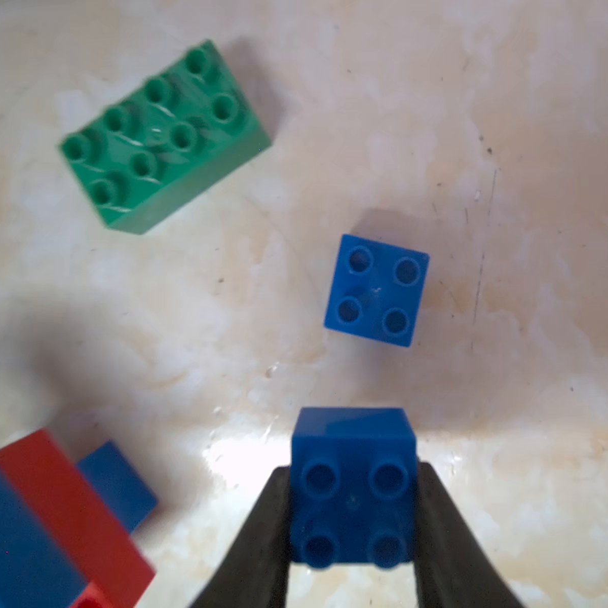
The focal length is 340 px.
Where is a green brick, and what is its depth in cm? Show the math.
Position in the image: (164, 137)
Opposite edges: (88, 195), (241, 90)
Size in the image = sqrt((241 - 88)**2 + (195 - 90)**2) = 186 px
Actual size ~ 6.1 cm
Distance from the camera = focal length * actual size / size in the image = 340 * 6.1 / 186 = 11.2 cm
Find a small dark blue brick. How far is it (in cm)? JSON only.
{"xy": [353, 505], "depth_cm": 8.3}
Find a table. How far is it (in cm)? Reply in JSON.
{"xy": [597, 211], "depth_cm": 13.9}
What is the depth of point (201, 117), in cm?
11.8
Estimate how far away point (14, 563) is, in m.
0.09
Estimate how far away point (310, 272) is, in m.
0.14
